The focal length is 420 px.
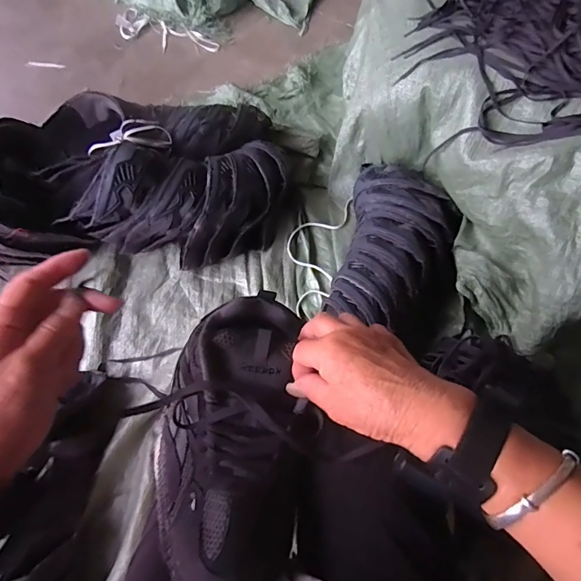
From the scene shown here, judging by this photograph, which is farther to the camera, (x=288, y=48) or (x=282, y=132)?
(x=288, y=48)

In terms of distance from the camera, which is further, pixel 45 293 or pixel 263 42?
pixel 263 42

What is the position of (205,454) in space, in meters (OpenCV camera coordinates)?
(-0.067, 0.129, 0.348)

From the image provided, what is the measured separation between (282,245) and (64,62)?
0.867 meters

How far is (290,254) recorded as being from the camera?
87.7 cm

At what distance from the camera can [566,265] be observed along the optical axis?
58.5 centimetres

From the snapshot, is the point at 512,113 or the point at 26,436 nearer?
the point at 26,436

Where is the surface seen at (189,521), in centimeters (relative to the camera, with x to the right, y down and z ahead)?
(-7.9, 18.1, 34.9)

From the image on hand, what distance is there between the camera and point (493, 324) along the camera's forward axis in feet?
2.270

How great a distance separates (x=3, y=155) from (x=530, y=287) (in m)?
1.010

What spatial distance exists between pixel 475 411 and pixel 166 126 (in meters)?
0.815

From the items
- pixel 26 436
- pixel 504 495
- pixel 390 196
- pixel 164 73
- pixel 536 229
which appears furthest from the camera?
pixel 164 73

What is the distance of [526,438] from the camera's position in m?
0.251

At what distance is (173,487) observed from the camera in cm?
36.5

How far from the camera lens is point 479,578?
65.9 centimetres

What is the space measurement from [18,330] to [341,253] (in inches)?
25.91

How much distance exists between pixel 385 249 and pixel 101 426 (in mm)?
572

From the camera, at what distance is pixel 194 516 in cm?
34.9

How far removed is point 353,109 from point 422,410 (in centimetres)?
70.0

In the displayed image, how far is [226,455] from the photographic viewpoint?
348 mm

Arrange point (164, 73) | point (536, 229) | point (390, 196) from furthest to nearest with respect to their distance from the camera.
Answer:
point (164, 73) > point (390, 196) > point (536, 229)

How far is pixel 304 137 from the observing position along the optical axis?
96.9 centimetres

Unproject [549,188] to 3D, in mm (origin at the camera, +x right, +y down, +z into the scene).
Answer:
(382, -150, 594)
